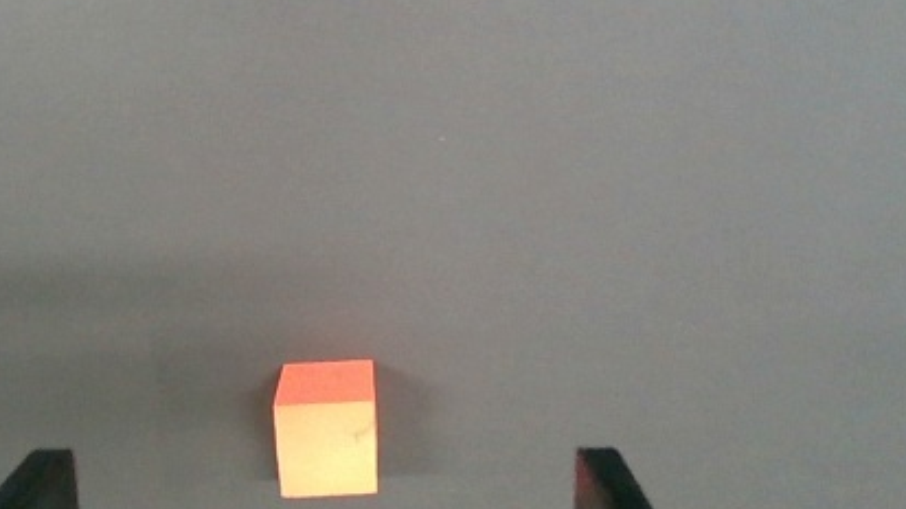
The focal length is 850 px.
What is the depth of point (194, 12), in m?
0.53
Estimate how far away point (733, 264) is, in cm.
55.4
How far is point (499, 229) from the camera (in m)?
0.55
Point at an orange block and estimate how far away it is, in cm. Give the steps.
Position in the image: (323, 406)
Endpoints: (323, 364), (329, 495)
Size in the image = √((329 - 323)² + (495 - 364)²) = 131 px
Physical size ≈ 8.1 cm
Depth = focal length × physical size / size in the image = 850 × 8.1 / 131 = 52.6 cm
